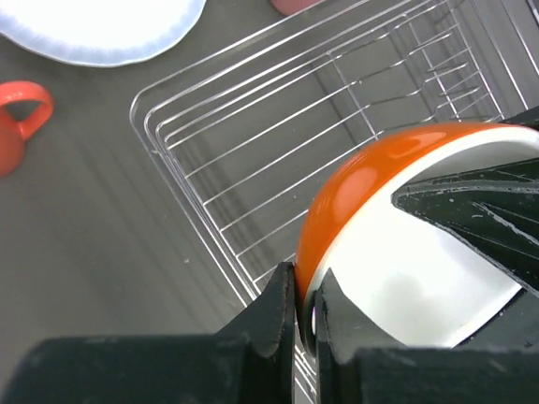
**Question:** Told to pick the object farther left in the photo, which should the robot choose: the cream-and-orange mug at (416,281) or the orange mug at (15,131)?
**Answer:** The orange mug

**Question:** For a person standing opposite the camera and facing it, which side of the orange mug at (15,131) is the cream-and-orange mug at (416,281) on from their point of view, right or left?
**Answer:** Left

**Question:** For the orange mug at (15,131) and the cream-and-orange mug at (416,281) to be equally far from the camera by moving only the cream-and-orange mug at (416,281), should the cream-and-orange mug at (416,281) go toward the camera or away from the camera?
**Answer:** Away from the camera

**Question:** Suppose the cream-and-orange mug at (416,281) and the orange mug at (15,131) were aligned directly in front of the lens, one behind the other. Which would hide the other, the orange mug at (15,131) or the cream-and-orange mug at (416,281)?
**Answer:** The cream-and-orange mug

